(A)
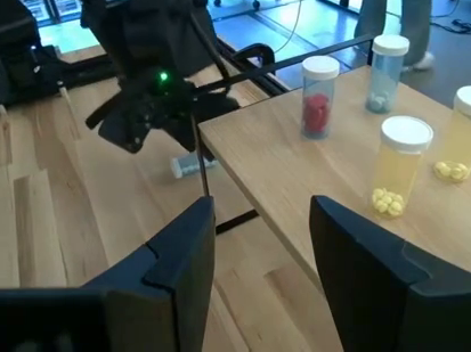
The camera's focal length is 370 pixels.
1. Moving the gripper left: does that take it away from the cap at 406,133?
Yep.
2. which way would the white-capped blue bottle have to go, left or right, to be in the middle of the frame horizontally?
left
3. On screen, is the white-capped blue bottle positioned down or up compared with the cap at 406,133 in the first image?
up
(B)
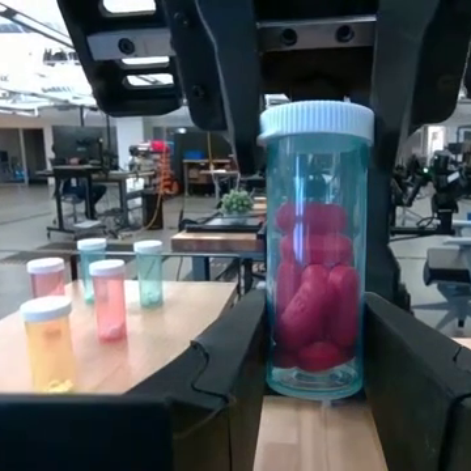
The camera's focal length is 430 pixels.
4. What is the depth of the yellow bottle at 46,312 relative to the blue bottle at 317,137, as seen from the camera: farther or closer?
farther
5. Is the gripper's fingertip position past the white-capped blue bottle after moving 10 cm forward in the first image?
Nope.
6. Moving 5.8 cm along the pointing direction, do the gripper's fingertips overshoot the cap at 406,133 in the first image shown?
Nope.
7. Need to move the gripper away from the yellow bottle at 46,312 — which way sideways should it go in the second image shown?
right
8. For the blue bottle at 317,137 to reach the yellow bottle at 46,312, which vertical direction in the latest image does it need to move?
down
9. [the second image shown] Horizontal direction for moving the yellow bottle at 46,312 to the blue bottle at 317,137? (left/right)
right
